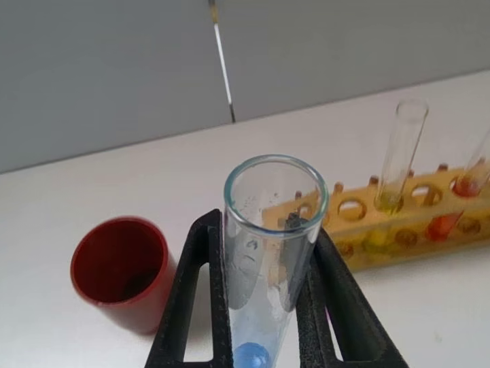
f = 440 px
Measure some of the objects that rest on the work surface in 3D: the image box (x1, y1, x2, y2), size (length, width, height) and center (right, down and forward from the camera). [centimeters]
1. red cup: [70, 216, 176, 334]; [8.5, 8.2, 9.3]; [-9.8, 9.0, 38.0] cm

